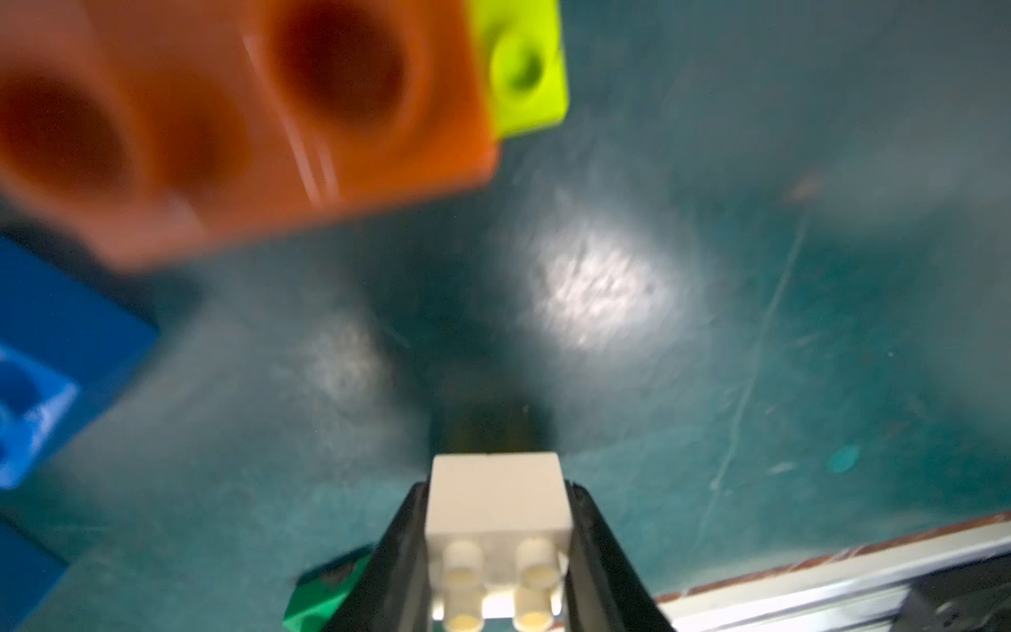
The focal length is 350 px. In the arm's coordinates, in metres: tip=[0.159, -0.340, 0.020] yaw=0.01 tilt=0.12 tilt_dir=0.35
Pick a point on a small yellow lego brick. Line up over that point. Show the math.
Small yellow lego brick: at (517, 27)
Going straight down, the gripper lands at: (500, 508)
Gap right in the picture ≈ 0.004 m
Gap up in the picture ≈ 0.101 m
Picture right, in the arm's axes = (cos(yaw), sin(yaw)) = (cos(0.01), sin(0.01)) = (1.000, 0.010)
Picture up, in the arm's axes = (-sin(yaw), cos(yaw)) = (-0.010, 1.000)
Move = gap right × picture right + gap up × picture up = 0.004 × (1.000, 0.010) + 0.101 × (-0.010, 1.000) = (0.003, 0.101) m
Goal = tip + move = (0.159, -0.340) + (0.003, 0.101) = (0.162, -0.239) m
Distance to move = √(0.003² + 0.101²) = 0.101 m
Lined up before moving (within 0.02 m)? 0.101 ≥ 0.02, so no
